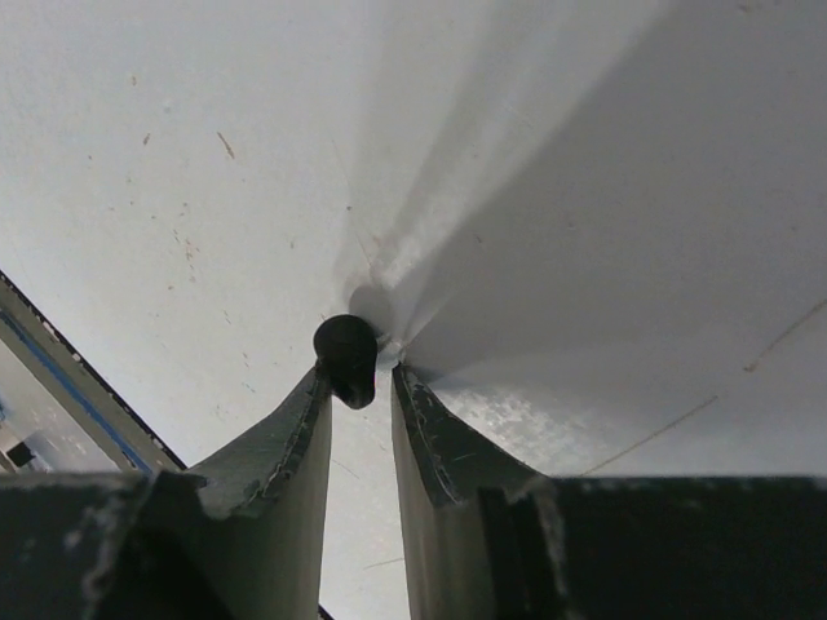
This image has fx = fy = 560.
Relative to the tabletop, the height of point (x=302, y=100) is 0 mm.
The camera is 89 mm above the tabletop.
